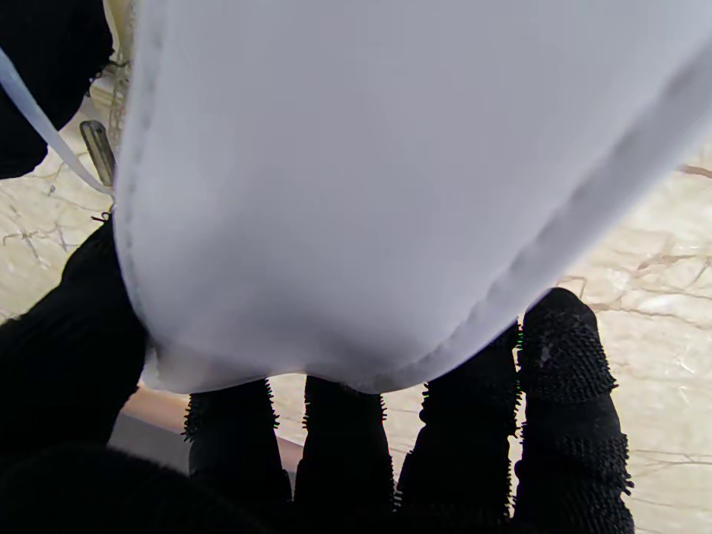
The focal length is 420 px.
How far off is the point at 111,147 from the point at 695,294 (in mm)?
311

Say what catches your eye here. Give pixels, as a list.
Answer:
- white panel (376, 182)

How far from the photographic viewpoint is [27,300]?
40.5 cm

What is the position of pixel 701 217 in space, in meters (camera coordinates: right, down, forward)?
(0.136, -0.020, 0.162)

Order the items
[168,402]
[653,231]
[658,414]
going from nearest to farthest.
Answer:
[653,231] < [658,414] < [168,402]

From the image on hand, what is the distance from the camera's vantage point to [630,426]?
257 mm

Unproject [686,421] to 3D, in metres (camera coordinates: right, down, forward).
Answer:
(0.196, 0.092, 0.240)

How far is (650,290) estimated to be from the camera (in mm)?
190

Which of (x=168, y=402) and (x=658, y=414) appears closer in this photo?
(x=658, y=414)

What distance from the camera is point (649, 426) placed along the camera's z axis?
9.97 inches

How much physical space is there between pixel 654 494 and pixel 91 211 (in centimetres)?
45.5

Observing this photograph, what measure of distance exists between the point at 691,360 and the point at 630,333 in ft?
0.115

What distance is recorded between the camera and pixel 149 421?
41.8 centimetres

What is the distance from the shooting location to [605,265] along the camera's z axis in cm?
18.9

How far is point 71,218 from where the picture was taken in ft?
0.979

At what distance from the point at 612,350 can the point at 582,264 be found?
6.3cm

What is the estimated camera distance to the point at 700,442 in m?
0.249
